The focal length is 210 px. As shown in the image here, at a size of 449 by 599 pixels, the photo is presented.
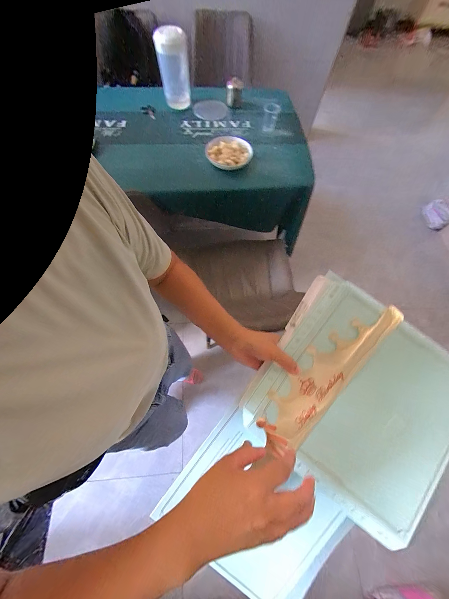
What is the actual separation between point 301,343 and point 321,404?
0.095 meters

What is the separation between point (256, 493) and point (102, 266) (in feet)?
0.915

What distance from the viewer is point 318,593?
974mm

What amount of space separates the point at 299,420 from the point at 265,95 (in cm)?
139.6

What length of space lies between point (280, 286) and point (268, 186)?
0.448m

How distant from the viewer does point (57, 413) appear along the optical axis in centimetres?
18.8

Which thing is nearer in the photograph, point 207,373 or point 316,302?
point 316,302

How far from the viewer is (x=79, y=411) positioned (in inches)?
8.02

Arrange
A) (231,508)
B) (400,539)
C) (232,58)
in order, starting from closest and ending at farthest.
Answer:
1. (231,508)
2. (400,539)
3. (232,58)

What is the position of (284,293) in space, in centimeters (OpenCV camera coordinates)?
(26.1, -2.7, 93.1)

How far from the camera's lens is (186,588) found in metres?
0.962

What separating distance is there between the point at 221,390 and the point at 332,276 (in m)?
1.089

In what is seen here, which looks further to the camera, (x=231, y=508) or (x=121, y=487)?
(x=121, y=487)

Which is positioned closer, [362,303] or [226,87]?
[362,303]

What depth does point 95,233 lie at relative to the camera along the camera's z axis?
0.708 feet

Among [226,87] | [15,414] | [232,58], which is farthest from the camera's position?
[232,58]

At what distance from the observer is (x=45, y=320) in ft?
0.604

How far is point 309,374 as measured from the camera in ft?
1.120

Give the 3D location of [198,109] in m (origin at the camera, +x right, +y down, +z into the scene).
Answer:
(-0.126, -0.926, 1.040)

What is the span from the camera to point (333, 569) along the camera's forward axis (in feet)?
3.371

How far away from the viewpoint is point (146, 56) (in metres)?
1.210

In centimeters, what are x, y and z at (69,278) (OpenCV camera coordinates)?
(-14.5, -2.0, 19.9)

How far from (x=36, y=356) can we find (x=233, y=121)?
4.064ft
